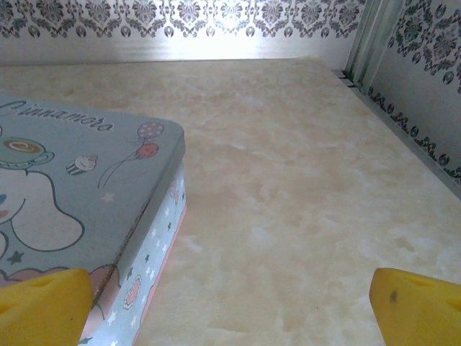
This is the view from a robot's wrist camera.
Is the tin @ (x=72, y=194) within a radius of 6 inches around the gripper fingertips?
yep
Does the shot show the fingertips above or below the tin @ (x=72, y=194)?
below
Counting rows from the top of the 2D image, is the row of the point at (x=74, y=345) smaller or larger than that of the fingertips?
larger
